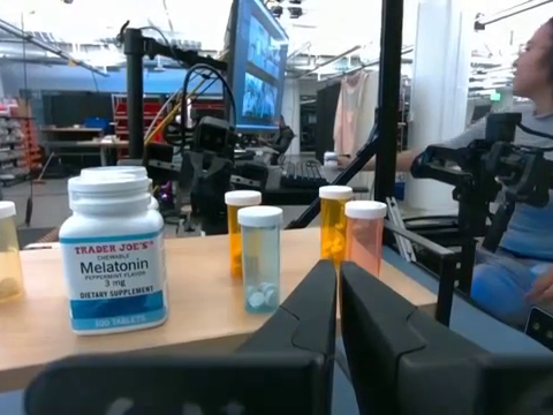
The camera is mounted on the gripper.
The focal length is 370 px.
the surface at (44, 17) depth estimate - 4.07 m
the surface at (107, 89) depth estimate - 4.38 m
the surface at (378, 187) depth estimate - 0.80 m
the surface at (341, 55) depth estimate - 4.10 m
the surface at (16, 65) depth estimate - 4.15 m
